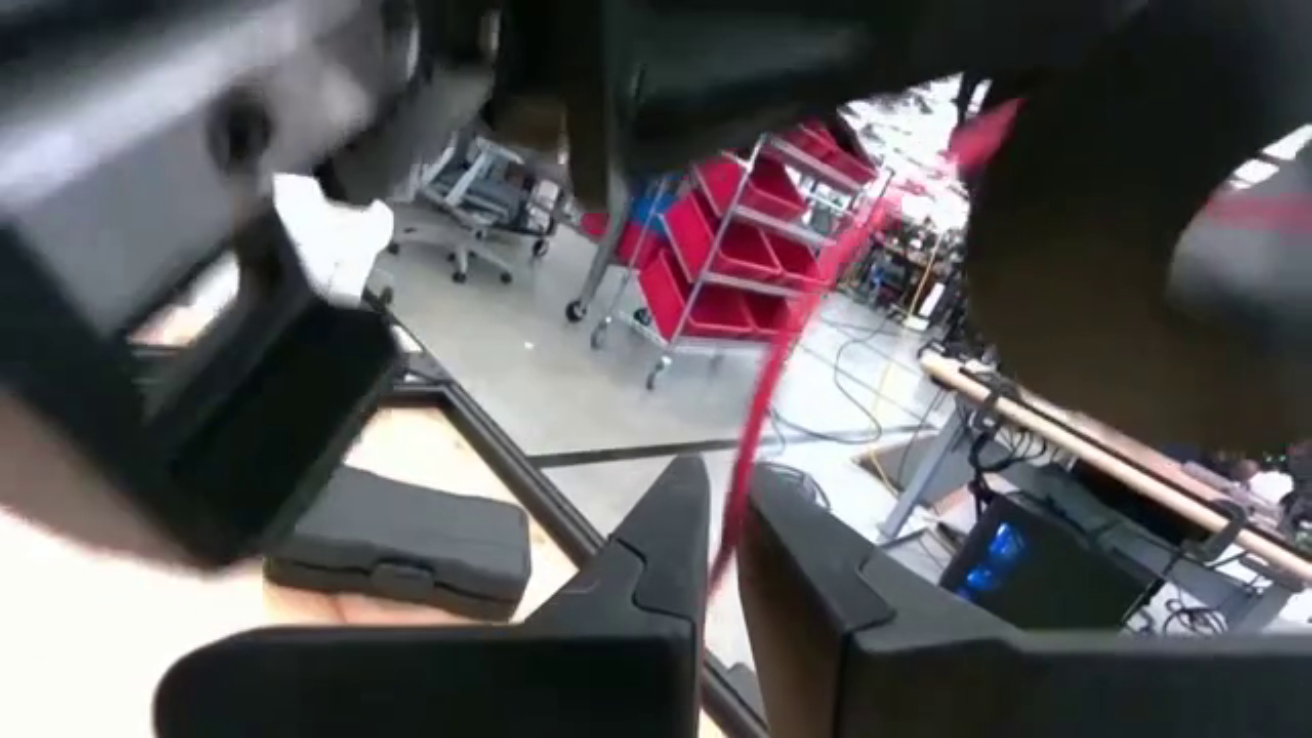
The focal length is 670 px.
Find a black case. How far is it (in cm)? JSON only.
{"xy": [402, 542], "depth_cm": 41.5}
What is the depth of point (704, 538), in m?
0.077
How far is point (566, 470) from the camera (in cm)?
218.6
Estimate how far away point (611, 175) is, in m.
0.086
